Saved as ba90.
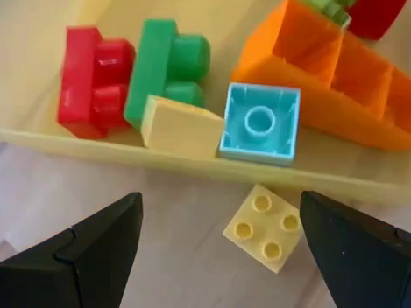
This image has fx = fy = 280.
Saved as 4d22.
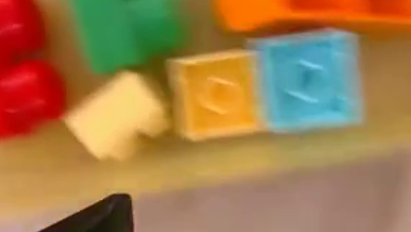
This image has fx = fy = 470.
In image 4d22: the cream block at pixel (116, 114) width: 3.6 cm.
